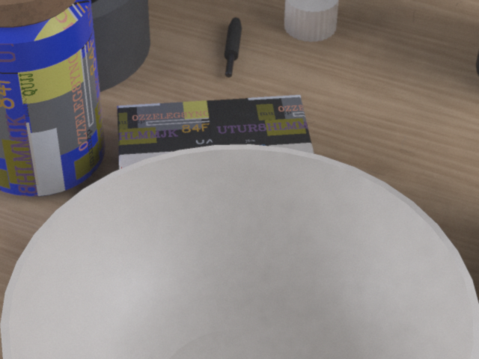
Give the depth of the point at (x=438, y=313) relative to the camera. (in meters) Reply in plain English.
0.424 m from the camera.
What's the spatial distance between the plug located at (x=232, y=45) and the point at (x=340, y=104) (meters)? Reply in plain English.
Best guess: 0.072 m.
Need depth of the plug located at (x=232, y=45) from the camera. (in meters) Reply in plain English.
I'd estimate 0.605 m.
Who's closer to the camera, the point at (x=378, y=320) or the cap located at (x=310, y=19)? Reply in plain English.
That would be the point at (x=378, y=320).
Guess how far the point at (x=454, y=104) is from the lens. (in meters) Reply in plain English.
Somewhere near 0.582 m.
